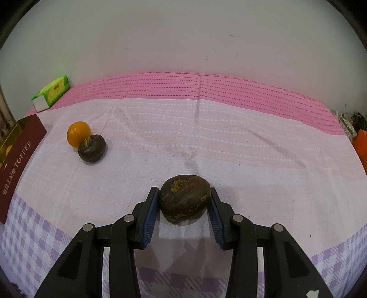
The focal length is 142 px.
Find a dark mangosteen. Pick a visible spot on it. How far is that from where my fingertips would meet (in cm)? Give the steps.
Where the fingertips would meet: pixel (183, 194), depth ≈ 12.9 cm
Dark mangosteen: pixel (184, 200), depth ≈ 9.4 cm
Ahead = object depth - fingertip depth = 9.4 - 12.9 = -3.5 cm
Right of the fingertips ≈ 0.0 cm
Down from the fingertips ≈ -0.6 cm
Total distance = √(ahead² + right² + down²) = √((-3.5)² + 0.0² + (-0.6)²) = 3.6 cm
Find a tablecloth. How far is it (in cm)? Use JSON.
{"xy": [229, 142], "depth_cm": 16.7}
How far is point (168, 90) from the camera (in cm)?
25.9
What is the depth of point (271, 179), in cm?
13.3
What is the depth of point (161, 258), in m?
0.089
